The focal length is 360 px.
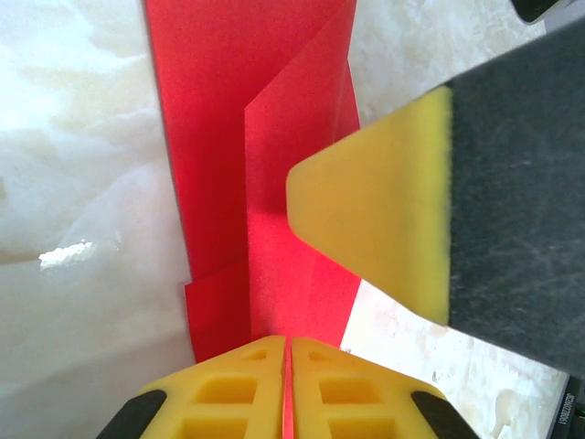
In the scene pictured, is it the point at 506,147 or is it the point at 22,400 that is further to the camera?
the point at 22,400

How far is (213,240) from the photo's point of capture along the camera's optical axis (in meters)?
0.107

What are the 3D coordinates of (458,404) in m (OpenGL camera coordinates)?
(0.098, -0.104, -0.203)

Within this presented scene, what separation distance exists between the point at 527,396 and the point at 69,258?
0.336 m

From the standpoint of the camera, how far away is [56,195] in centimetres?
8.2

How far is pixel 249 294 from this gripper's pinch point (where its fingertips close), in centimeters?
2.3

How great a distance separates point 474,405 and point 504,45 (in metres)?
0.300

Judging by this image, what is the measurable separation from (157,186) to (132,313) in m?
0.034

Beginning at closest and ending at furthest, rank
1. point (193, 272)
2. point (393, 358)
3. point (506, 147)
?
1. point (506, 147)
2. point (193, 272)
3. point (393, 358)

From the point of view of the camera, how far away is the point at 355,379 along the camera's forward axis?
71 millimetres

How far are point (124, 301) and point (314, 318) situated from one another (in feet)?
0.217

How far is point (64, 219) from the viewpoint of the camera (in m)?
0.083

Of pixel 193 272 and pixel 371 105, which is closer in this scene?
pixel 193 272

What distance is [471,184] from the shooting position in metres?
0.043

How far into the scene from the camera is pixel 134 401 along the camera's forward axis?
61 millimetres

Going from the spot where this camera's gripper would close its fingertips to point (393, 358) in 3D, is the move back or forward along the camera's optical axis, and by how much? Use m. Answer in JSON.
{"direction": "forward", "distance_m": 0.071}

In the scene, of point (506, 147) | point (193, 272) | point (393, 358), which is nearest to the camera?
point (506, 147)

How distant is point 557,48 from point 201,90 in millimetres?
93

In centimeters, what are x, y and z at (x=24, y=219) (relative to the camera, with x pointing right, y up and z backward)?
(-5.7, 0.1, -7.8)

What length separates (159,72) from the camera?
0.101 metres

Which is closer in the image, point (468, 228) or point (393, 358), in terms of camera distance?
point (468, 228)

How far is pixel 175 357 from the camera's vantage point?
0.321 ft

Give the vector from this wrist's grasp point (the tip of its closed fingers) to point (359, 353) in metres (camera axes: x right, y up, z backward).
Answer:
(0.030, -0.020, -0.055)

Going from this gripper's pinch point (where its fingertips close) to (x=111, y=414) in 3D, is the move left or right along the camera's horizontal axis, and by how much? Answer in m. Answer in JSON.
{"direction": "left", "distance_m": 0.043}

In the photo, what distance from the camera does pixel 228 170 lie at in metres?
0.112

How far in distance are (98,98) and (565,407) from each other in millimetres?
426

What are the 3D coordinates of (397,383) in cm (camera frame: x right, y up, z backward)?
(2.1, -3.0, -6.7)
